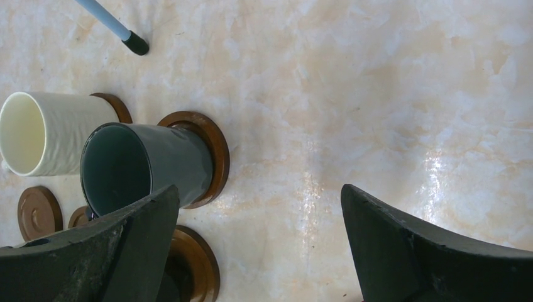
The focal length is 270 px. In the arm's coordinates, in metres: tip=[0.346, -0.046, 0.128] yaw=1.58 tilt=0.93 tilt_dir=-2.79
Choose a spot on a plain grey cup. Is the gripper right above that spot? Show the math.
Plain grey cup: at (145, 163)
Spot straight below the gripper: (312, 173)
Offset right in the picture: about -0.106 m
Offset up in the picture: about 0.012 m
Picture right, in the arm's axes = (cos(yaw), sin(yaw)) = (cos(1.58), sin(1.58)) = (-0.009, 1.000)
Picture up, in the arm's axes = (-sin(yaw), cos(yaw)) = (-1.000, -0.009)
Move = offset right * picture right + offset up * picture up = -0.106 * (-0.009, 1.000) + 0.012 * (-1.000, -0.009) = (-0.011, -0.106) m
Goal = tip + move = (0.346, -0.046) + (-0.011, -0.106) = (0.335, -0.152) m
Length of the move = sqrt((-0.011)^2 + (-0.106)^2) = 0.107 m
Lined up (within 0.02 m)? 0.107 >= 0.02, so no
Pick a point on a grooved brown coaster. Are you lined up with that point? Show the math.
Grooved brown coaster: at (191, 121)
Spot straight below the gripper: (312, 173)
Offset right in the picture: about -0.131 m
Offset up in the picture: about 0.052 m
Picture right, in the arm's axes = (cos(yaw), sin(yaw)) = (cos(1.58), sin(1.58)) = (-0.009, 1.000)
Picture up, in the arm's axes = (-sin(yaw), cos(yaw)) = (-1.000, -0.009)
Move = offset right * picture right + offset up * picture up = -0.131 * (-0.009, 1.000) + 0.052 * (-1.000, -0.009) = (-0.051, -0.131) m
Goal = tip + move = (0.346, -0.046) + (-0.051, -0.131) = (0.295, -0.177) m
Length of the move = sqrt((-0.051)^2 + (-0.131)^2) = 0.141 m
Lined up (within 0.02 m)? 0.141 >= 0.02, so no
